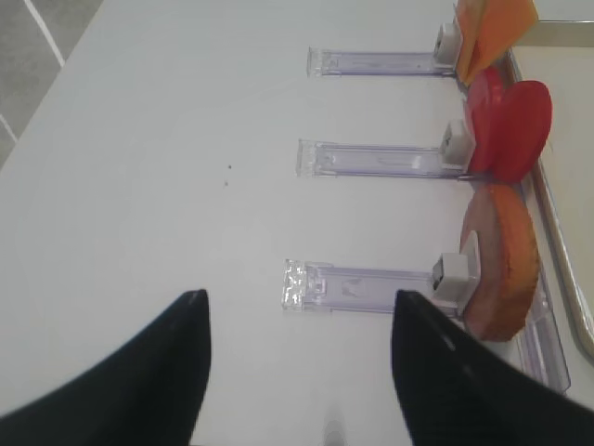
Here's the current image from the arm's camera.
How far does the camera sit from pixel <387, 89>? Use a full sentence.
From the viewpoint of this photo, pixel <387, 89> is 462mm away.
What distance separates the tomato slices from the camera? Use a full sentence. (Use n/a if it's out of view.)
By my estimate, the tomato slices are 332mm from the camera.
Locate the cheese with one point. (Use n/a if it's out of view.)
<493, 28>
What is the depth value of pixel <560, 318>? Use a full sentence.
By my estimate, pixel <560, 318> is 313mm from the camera.
